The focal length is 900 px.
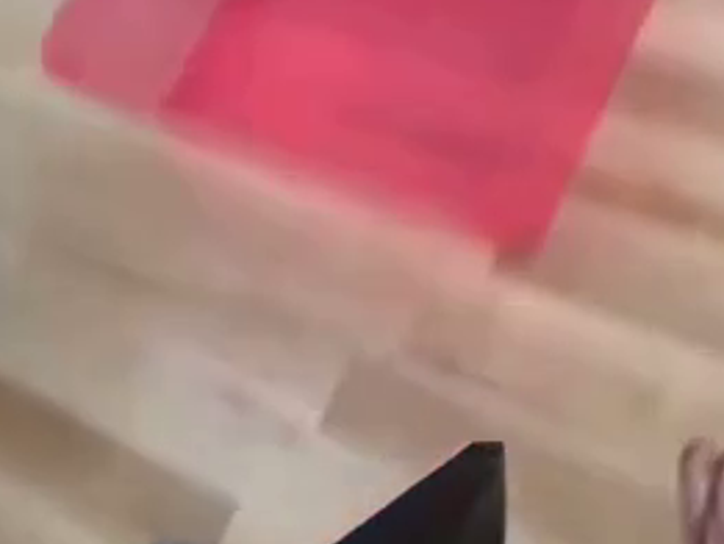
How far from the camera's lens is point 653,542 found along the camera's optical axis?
0.325 meters

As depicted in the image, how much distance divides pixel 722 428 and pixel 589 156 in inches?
5.36

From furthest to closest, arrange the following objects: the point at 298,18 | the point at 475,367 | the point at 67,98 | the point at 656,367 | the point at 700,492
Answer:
1. the point at 67,98
2. the point at 298,18
3. the point at 475,367
4. the point at 656,367
5. the point at 700,492

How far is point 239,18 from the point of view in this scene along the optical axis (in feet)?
1.698

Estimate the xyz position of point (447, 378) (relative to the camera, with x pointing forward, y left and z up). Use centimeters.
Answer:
(39.1, -3.8, -4.6)

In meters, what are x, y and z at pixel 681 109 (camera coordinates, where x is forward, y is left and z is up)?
(0.381, -0.139, 0.072)

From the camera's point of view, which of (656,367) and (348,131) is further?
(348,131)

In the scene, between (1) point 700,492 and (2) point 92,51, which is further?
(2) point 92,51

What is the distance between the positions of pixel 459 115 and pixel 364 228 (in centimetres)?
7.0

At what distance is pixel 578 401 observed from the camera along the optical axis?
0.359 m

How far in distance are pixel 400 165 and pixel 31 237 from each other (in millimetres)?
214

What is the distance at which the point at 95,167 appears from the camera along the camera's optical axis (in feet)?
1.735

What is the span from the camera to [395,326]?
16.23 inches

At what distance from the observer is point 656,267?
36.3 cm

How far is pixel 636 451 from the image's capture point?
34.0 centimetres

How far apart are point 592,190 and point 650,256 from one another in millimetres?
42

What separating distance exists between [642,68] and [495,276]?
11.5 centimetres

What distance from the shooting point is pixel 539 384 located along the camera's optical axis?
0.369 meters

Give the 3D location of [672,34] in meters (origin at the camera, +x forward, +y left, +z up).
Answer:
(0.394, -0.139, 0.108)

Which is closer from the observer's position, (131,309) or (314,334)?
(314,334)

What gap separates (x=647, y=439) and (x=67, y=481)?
0.279 m

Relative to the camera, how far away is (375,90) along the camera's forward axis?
0.460 metres

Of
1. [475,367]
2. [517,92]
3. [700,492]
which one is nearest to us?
[700,492]
